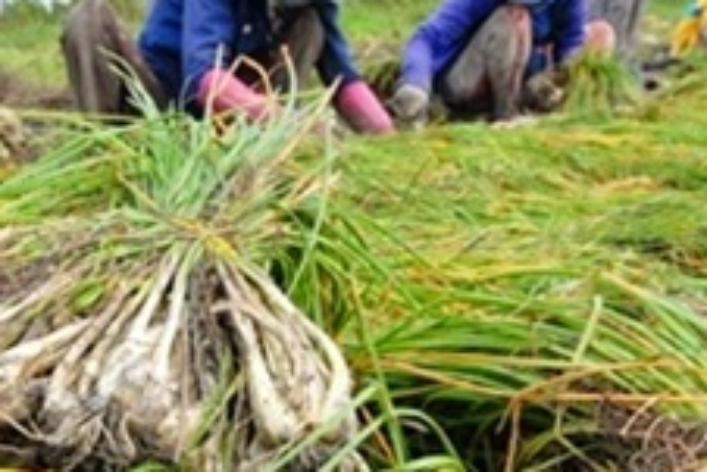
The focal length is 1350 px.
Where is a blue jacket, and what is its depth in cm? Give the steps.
Position in the image: (223, 23)
Opposite edges: (145, 17), (348, 42)
Span in pixels = √((348 − 145)² + (42 − 17)²) = 205 px
True span ≈ 40.0 cm
Distance = focal length × true span / span in pixels = 1350 × 40.0 / 205 = 263.4 cm
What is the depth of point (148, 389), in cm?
102.6
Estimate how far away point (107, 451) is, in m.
1.013
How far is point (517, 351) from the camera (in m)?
1.140
